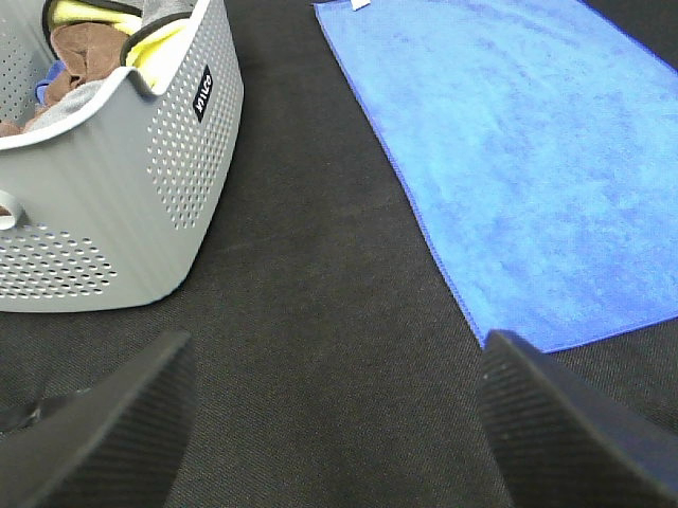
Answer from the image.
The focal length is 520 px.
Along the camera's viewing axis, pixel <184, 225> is 17.2 inches out.
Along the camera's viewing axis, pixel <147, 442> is 3.7 inches out.
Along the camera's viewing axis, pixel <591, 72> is 22.5 inches out.
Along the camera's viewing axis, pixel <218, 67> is 20.3 inches out.
